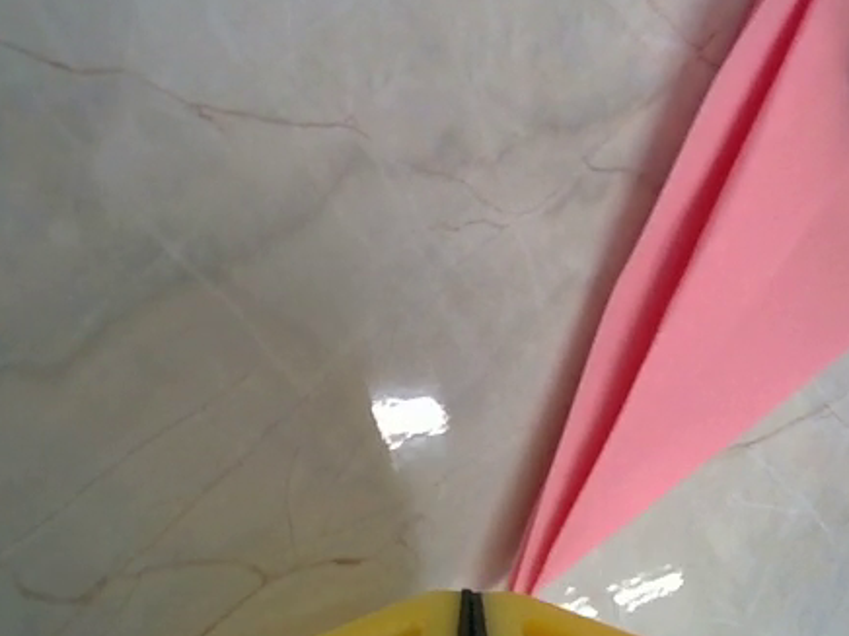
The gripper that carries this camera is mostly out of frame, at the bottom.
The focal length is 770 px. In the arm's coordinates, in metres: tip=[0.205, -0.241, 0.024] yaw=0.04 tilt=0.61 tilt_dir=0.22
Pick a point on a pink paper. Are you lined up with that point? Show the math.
Pink paper: pixel (789, 240)
Where the gripper would land if it went straight down: (431, 589)
Offset right in the picture ≈ 0.064 m
Offset up in the picture ≈ 0.039 m
Picture right, in the arm's axes = (cos(yaw), sin(yaw)) = (cos(0.04), sin(0.04)) = (0.999, 0.040)
Picture up, in the arm's axes = (-sin(yaw), cos(yaw)) = (-0.040, 0.999)
Move = offset right × picture right + offset up × picture up = 0.064 × (0.999, 0.040) + 0.039 × (-0.040, 0.999) = (0.062, 0.042) m
Goal = tip + move = (0.205, -0.241) + (0.062, 0.042) = (0.267, -0.199) m
Length of the move = √(0.062² + 0.042²) = 0.075 m
Lined up (within 0.02 m)? 0.075 ≥ 0.02, so no
